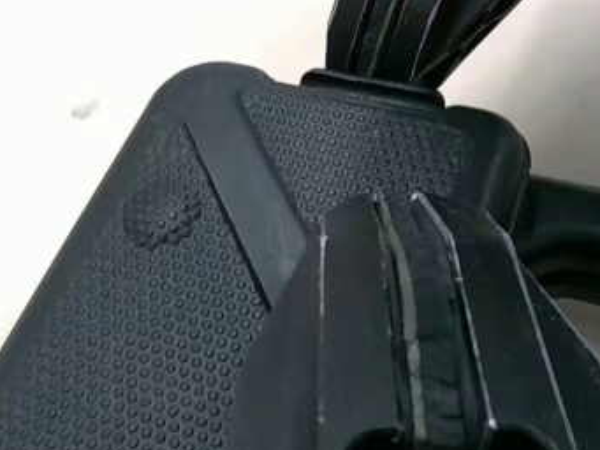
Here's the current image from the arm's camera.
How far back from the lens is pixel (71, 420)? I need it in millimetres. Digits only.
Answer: 100
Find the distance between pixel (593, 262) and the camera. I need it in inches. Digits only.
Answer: 4.2
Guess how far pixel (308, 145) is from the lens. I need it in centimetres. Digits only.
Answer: 11.3
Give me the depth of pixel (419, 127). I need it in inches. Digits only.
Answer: 4.4
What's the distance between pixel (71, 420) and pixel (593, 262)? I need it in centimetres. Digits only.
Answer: 8.3
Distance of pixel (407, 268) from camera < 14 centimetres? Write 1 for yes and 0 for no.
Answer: 1
